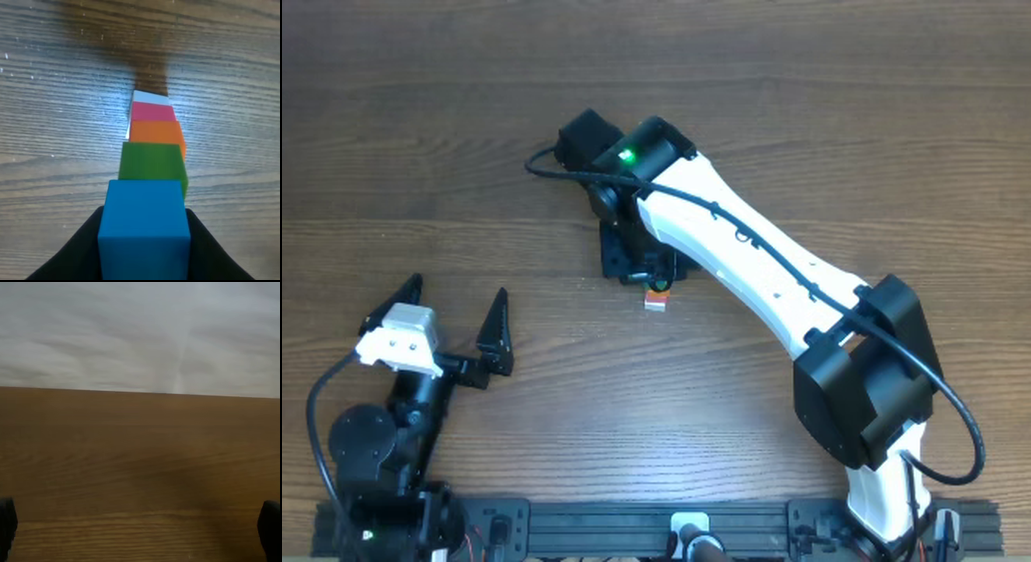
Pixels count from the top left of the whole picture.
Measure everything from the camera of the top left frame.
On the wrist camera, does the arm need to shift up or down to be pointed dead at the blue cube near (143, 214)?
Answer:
Up, in its own frame.
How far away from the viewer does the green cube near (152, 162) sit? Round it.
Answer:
Roughly 10 centimeters from the viewpoint.
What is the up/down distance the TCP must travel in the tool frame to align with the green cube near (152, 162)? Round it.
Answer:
Offset is 2 centimeters up.
